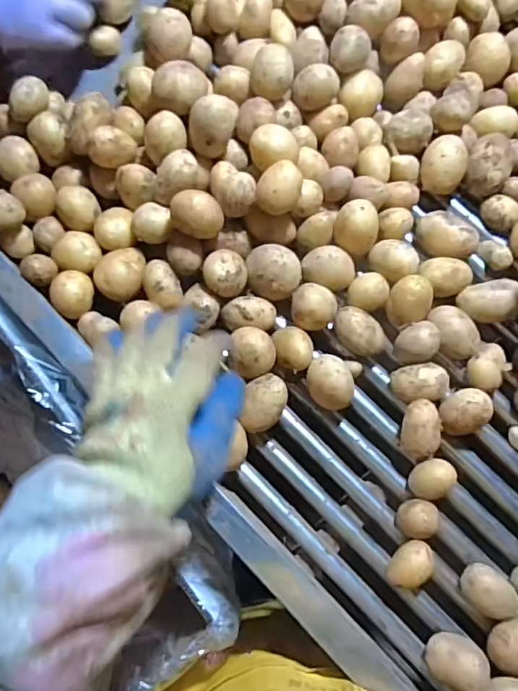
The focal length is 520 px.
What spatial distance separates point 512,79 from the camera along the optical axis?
1.785 ft

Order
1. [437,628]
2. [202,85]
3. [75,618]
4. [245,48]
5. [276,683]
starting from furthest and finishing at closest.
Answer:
1. [245,48]
2. [202,85]
3. [437,628]
4. [276,683]
5. [75,618]

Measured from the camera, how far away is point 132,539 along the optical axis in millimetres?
298

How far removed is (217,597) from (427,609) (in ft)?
0.60

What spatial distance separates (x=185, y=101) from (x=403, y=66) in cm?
23.1

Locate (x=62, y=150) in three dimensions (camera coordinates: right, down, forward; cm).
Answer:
(-19.5, -19.4, 52.0)

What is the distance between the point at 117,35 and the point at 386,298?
0.41 m

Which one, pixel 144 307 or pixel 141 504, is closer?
pixel 141 504

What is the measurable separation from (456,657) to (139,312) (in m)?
0.39

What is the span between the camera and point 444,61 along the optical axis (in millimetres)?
538

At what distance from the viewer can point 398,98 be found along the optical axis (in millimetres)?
555

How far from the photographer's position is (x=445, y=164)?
50.4cm

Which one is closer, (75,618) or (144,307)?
(75,618)

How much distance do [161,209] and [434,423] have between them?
31.8 centimetres

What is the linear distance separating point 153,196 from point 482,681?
0.51 m

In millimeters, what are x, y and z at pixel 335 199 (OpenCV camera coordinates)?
(74, -142, 507)

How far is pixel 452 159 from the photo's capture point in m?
0.50

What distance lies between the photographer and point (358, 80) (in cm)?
53.6

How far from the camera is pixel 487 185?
51.7 centimetres

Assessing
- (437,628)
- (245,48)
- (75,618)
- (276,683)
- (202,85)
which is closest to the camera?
(75,618)

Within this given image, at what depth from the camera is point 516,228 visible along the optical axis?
505 mm

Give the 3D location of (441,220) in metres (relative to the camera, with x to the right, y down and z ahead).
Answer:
(0.176, -0.120, 0.503)

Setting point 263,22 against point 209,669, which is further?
point 263,22
